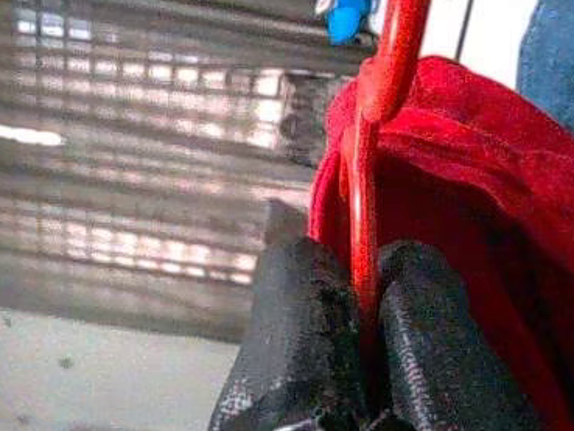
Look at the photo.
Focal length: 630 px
- depth to the spot at 551,53: 363 mm
- line length the spot at 450,129 to the spot at 551,53: 264 mm
- distance from camera to the spot at 448,271: 81 mm
